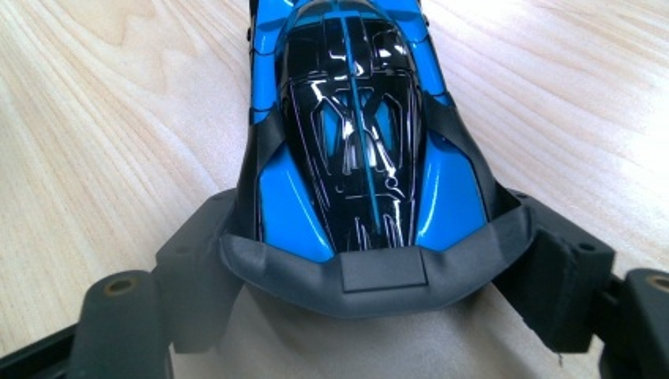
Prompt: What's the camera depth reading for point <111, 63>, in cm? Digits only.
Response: 15.1

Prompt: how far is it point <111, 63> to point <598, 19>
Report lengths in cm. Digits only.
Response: 22.4

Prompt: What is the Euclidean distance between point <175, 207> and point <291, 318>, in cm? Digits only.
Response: 5.4

